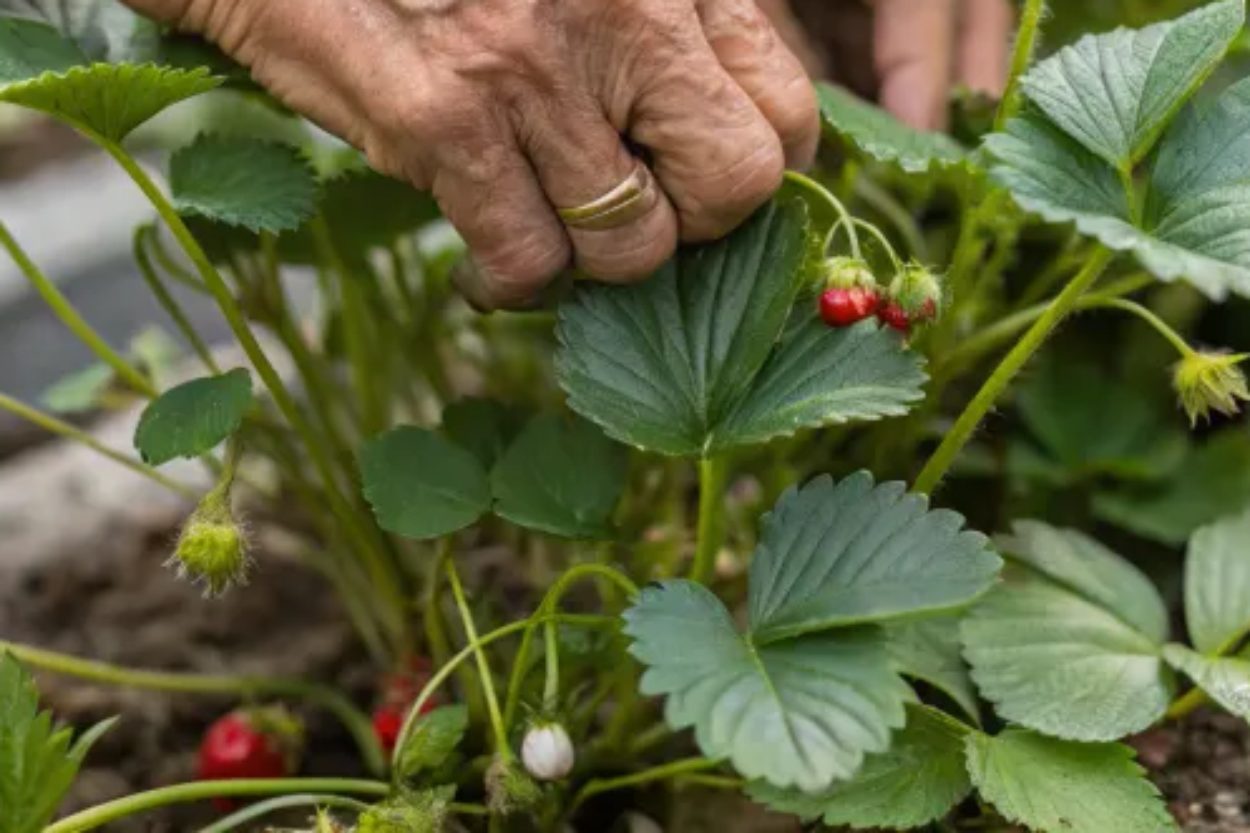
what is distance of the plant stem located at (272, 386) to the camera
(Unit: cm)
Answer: 66.6 centimeters.
